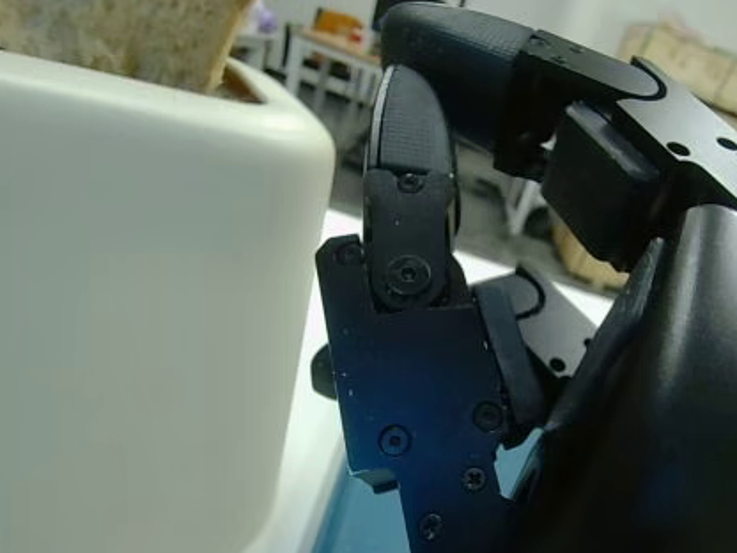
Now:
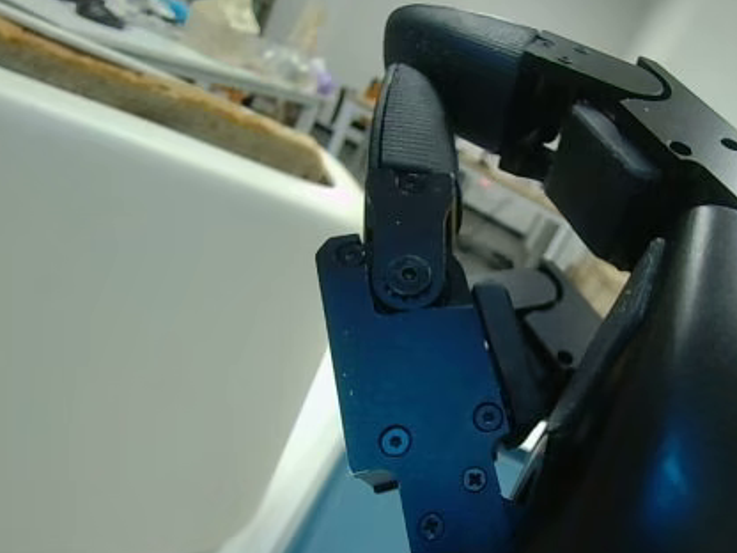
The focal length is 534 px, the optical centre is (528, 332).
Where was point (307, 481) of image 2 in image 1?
[322, 464]
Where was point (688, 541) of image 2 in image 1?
on the gripper
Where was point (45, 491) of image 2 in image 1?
[6, 549]
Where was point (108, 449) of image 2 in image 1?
[66, 488]
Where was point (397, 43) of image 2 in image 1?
on the gripper
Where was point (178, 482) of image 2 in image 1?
[165, 506]
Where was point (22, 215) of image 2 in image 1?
out of view
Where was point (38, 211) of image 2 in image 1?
out of view
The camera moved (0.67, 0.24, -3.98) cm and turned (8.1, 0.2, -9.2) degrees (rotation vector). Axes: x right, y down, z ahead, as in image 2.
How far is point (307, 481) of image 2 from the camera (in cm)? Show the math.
Match in image 1: (322, 464)
Lens distortion: small
With the camera's turn undone = (322, 464) rotated by (-8.1, -0.2, 9.2) degrees = (286, 510)
Disparity in y = 510 - 481 = 29 px
Pixels from centre = 510 - 332 = 178 px
Depth = (focal length · move down - pixels from centre · move ahead) / disparity = (534 · 0.24 - 178 · (-3.98)) / 29 = (128.16 - (-708.44)) / 29 = 836.6 / 29 = 28.8 cm
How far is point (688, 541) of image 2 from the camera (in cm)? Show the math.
Match in image 1: it moves with the camera, so can't triangulate
Estimated depth ≈ 5.2 cm
